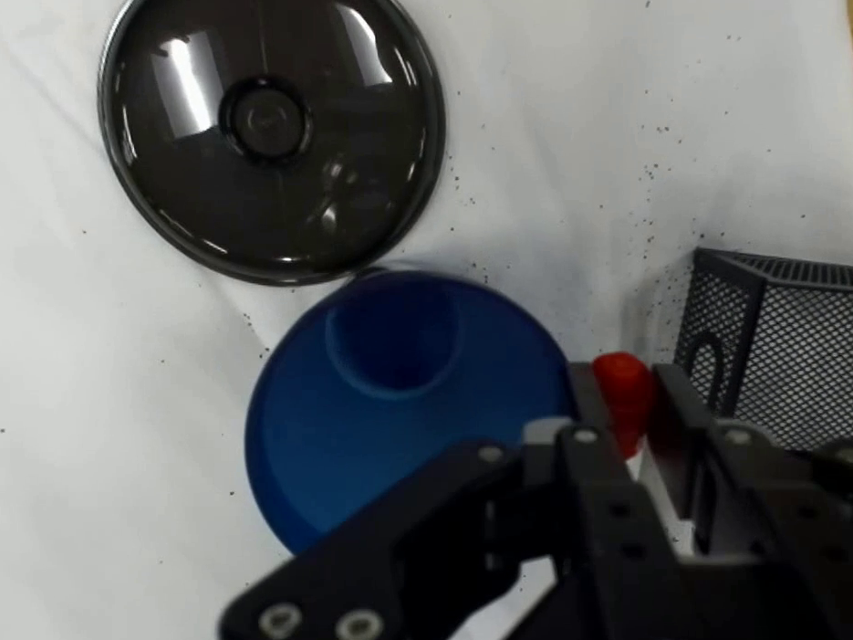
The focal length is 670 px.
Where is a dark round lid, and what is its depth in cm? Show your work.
Pixel: (273, 112)
Opposite edges: (105, 139), (443, 139)
Size in the image = 443 - 105 = 338 px
Actual size ~ 12.0 cm
Distance = focal length * actual size / size in the image = 670 * 12.0 / 338 = 23.8 cm
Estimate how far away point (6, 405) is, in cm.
26.4
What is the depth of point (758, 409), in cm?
31.8
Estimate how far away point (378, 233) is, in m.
0.262
